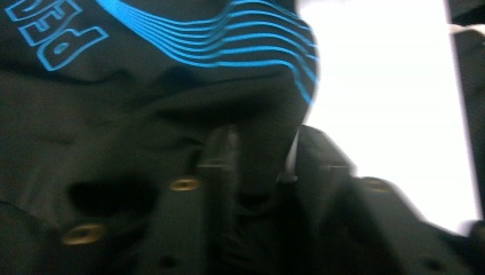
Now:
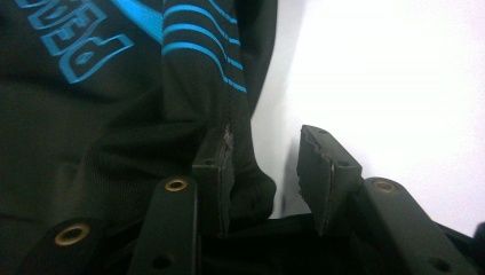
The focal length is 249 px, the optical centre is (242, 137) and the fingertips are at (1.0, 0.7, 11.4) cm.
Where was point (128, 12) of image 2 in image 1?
[105, 5]
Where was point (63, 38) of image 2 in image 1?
[40, 29]
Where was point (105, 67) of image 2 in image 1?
[82, 55]
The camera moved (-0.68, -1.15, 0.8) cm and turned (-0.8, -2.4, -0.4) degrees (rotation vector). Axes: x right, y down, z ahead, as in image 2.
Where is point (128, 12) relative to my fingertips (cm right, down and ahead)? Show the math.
Same point in image 1: (105, 5)
Lens distortion: small, but there's too little parallax to triangulate reliably
Depth by eye ≈ 16.1 cm
Right of the camera = (x - centre x) · depth / focal length = (128 - 242) · 16.1 / 249 = -7.4 cm
Down from the camera = (y - centre y) · depth / focal length = (12 - 137) · 16.1 / 249 = -8.1 cm
From the fingertips = (right, down, depth) - fingertips = (-7.4, -8.1, 16.1) - (1.0, 0.7, 11.4) = (-8.4, -8.8, 4.7) cm
Would the fingertips close on that exact spot? no
